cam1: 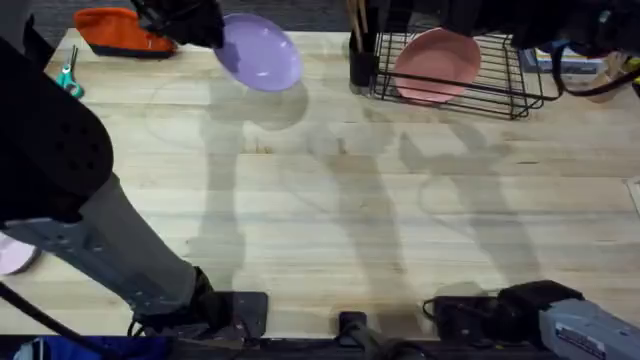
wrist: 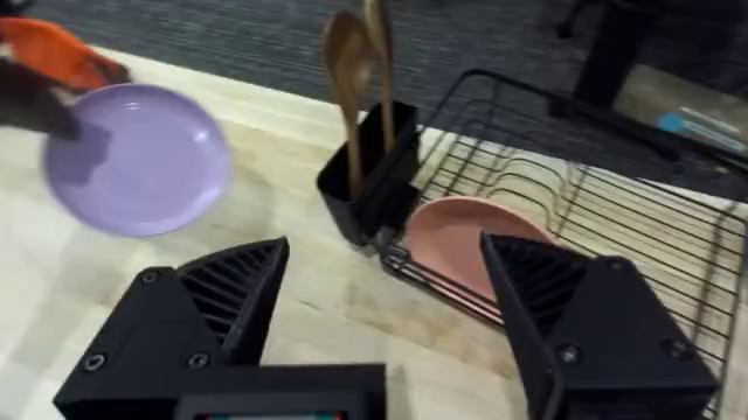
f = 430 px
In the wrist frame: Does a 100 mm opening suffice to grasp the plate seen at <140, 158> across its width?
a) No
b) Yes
a
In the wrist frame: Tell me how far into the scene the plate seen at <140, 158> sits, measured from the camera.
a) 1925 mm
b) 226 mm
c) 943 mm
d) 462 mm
d
